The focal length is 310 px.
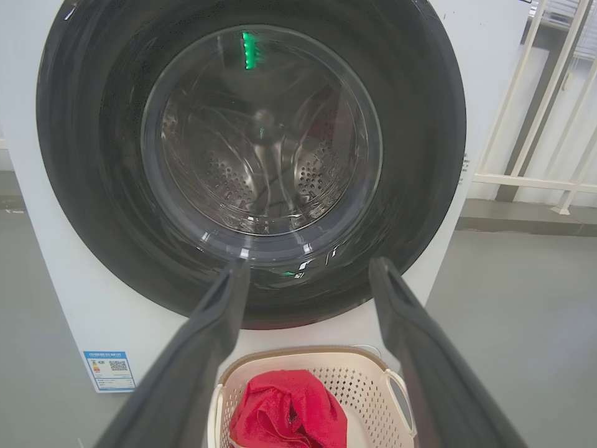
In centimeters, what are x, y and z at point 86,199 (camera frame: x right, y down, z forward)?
(-24.2, -2.8, 34.7)

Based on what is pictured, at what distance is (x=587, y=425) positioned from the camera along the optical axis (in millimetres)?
566

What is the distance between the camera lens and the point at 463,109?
0.333m

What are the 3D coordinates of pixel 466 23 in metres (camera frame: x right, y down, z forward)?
(0.194, -0.232, 0.331)

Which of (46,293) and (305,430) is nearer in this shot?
(305,430)

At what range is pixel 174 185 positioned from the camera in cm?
41.6

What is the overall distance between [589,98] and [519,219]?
665mm

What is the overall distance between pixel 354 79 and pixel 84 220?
0.357 metres

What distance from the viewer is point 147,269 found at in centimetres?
40.0

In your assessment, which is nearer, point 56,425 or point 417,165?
point 417,165

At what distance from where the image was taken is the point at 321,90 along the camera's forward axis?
0.373m

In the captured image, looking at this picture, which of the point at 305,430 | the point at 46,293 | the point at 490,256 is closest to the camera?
the point at 305,430

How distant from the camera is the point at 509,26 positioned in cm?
33.7

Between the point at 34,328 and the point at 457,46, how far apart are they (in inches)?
37.92

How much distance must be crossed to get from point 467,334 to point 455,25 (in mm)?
736

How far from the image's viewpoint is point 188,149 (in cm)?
40.3

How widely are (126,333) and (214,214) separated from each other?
0.240 m

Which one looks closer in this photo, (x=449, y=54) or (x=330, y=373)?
(x=449, y=54)

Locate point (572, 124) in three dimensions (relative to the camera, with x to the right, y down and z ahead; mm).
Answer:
(1307, -476, 1344)

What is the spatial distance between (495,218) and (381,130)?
1.309 meters

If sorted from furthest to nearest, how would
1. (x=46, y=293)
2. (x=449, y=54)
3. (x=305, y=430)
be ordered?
(x=46, y=293)
(x=305, y=430)
(x=449, y=54)

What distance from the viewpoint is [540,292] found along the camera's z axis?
0.967 m

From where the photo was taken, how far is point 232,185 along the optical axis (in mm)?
441
